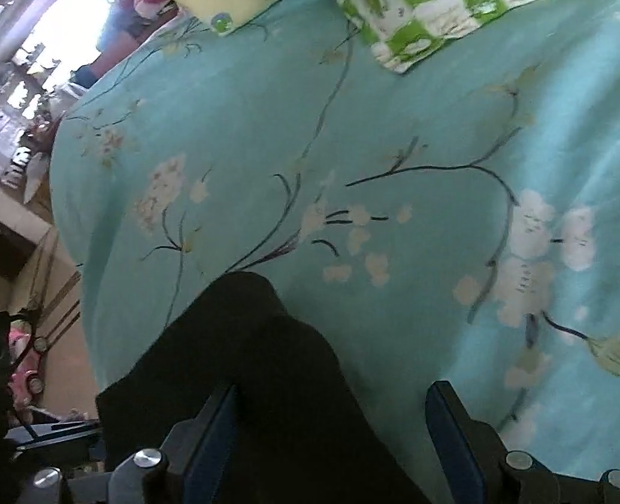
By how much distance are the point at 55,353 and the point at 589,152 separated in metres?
3.00

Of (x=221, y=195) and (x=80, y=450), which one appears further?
(x=221, y=195)

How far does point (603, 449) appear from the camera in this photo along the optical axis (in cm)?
7.8

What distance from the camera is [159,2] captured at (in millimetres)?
322

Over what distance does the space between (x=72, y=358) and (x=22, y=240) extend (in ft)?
7.85

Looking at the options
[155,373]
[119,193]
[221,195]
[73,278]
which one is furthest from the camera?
[73,278]

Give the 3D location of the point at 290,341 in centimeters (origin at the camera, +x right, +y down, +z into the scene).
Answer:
(-0.6, 2.8, 11.5)

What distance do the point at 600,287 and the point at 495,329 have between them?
0.146ft

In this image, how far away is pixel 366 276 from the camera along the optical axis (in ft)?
0.51

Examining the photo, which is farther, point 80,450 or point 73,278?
point 73,278

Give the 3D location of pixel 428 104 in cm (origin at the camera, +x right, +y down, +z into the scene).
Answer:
(6.4, -8.3, 18.6)

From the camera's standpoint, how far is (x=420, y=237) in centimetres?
15.1

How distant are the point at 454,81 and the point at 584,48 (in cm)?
8.5

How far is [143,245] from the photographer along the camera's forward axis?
268mm

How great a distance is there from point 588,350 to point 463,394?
0.05m

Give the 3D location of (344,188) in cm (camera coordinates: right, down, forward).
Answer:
(1.8, -3.3, 18.7)

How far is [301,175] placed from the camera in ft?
0.69

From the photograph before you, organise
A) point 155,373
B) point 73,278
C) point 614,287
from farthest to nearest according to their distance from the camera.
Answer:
point 73,278 → point 155,373 → point 614,287

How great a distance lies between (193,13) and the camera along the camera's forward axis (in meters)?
0.29

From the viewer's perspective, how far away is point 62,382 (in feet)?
6.53

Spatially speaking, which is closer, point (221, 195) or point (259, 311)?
point (259, 311)

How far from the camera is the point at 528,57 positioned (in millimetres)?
163

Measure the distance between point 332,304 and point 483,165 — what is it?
0.09 metres
